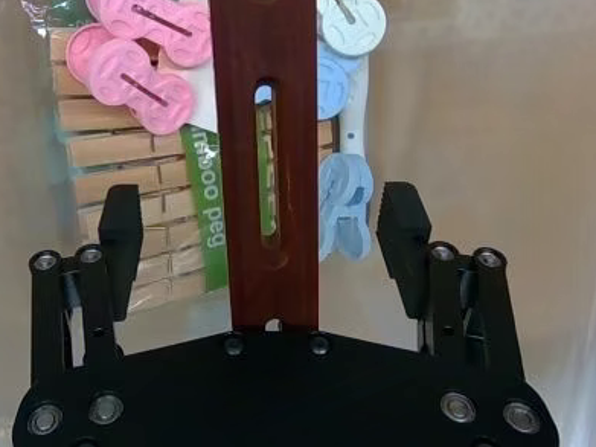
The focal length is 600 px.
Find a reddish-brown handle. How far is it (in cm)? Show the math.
Pixel: (264, 28)
Endpoints: (214, 53), (314, 51)
Size in the image = √((314 - 214)² + (53 - 51)²) = 100 px
Physical size ≈ 2.0 cm
Distance from the camera = focal length · physical size / size in the image = 600 · 2.0 / 100 = 12.0 cm
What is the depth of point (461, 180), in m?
0.32
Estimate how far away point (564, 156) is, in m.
0.32
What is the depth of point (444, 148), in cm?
31.4
